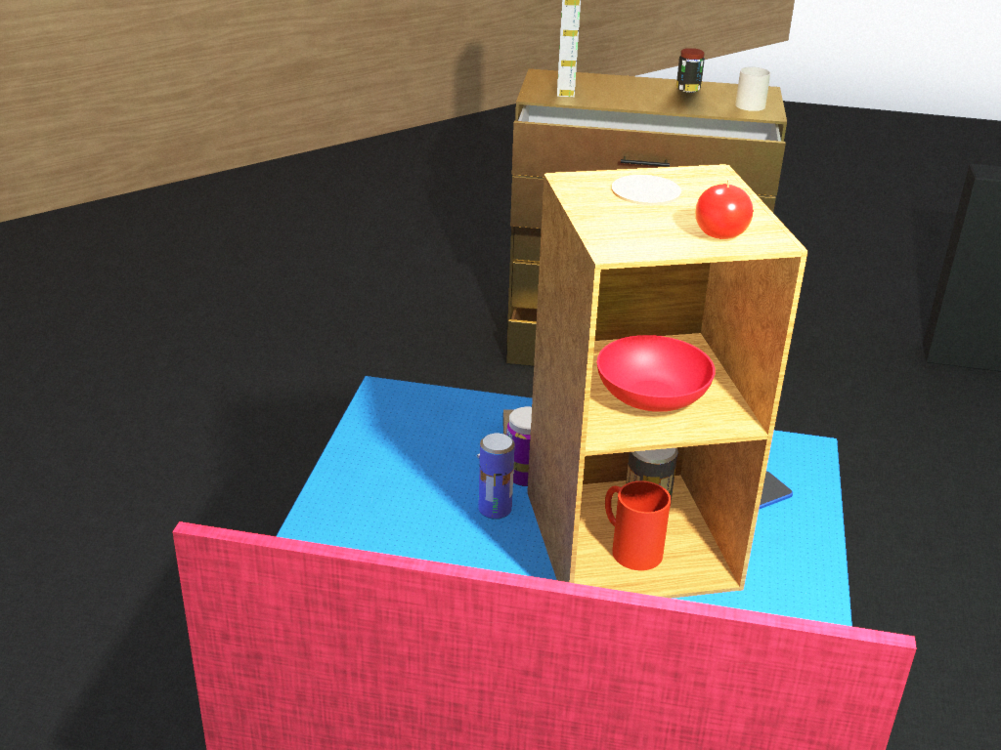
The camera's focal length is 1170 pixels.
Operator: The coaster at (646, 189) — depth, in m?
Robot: 1.55 m
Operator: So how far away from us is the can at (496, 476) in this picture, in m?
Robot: 1.79 m
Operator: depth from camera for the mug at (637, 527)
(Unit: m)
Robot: 1.69 m
